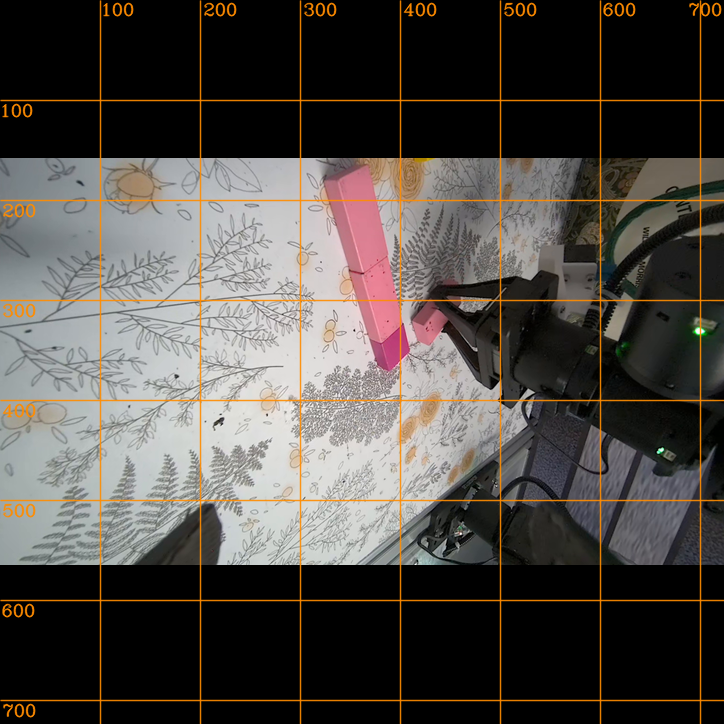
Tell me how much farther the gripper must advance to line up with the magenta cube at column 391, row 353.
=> Roughly 17.4cm.
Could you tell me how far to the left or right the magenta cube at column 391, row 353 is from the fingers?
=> Right by 1.7cm.
